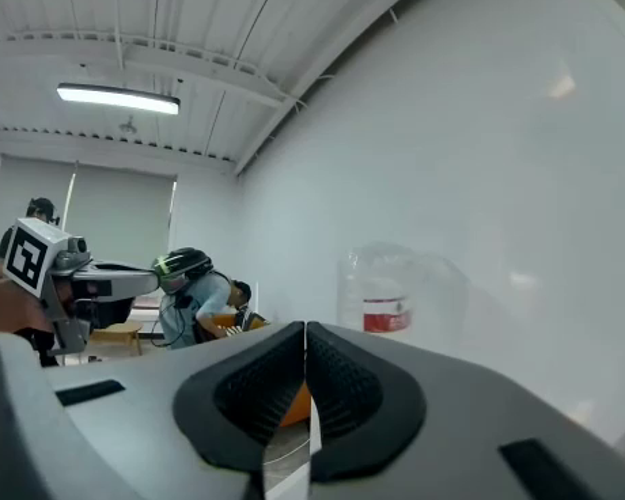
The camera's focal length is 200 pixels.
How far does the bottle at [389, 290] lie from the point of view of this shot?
23.0 in
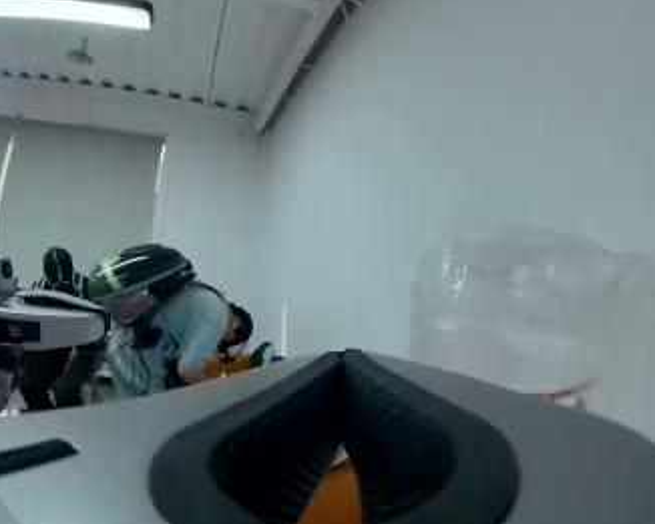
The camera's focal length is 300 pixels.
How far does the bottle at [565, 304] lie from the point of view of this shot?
10.2 in
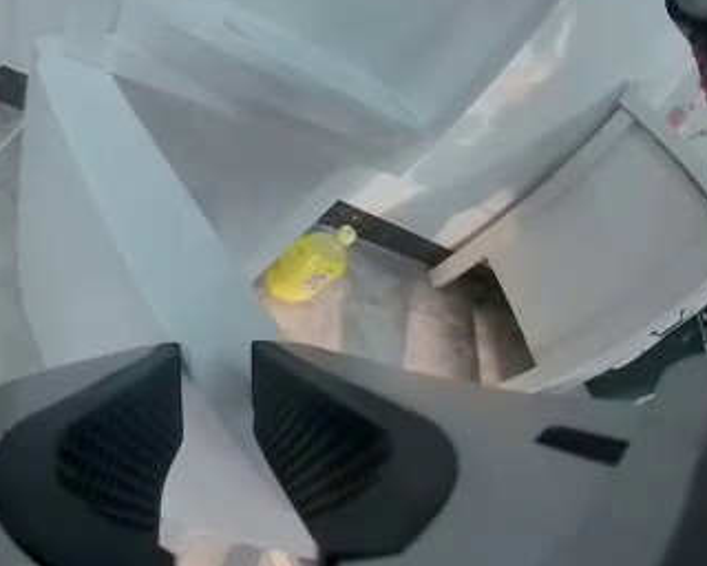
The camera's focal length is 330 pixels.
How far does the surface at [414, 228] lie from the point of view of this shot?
42.3 in
